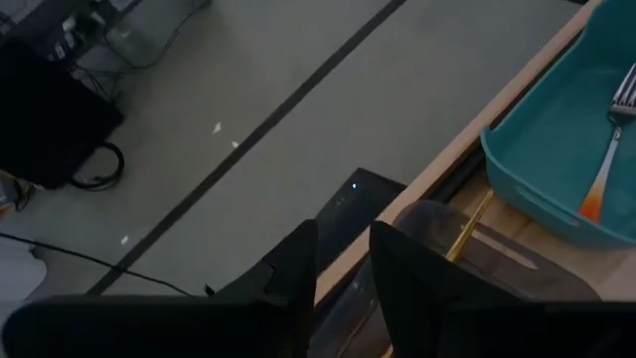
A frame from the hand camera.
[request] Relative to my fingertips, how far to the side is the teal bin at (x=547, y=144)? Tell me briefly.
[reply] From here, 20.9 centimeters right.
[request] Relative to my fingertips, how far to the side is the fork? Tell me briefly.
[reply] From here, 26.9 centimeters right.
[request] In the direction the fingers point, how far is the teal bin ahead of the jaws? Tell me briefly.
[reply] Estimated 20.6 centimeters.
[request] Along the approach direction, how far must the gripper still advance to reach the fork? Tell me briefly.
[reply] Around 20.4 centimeters to go.
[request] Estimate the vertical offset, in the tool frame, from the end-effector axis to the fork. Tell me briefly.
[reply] About 1.4 centimeters up.
